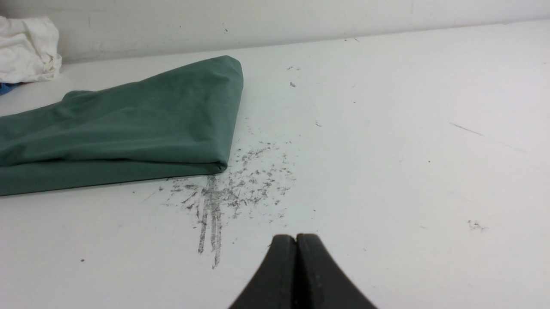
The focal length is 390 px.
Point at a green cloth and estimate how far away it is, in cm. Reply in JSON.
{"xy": [142, 130], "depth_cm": 43.8}
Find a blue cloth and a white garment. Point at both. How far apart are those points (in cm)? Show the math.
Blue cloth: pixel (6, 87), depth ~ 68.1 cm
White garment: pixel (29, 34), depth ~ 69.0 cm
Difference across the image ~ 10.0 cm
Depth difference = 69.0 - 68.1 = 0.9 cm
Total distance = sqrt(difference across the image**2 + depth difference**2) = sqrt(10.0**2 + 0.9**2) = 10.0 cm
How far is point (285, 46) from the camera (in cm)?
72.1
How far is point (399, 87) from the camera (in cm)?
52.2
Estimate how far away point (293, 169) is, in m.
0.39
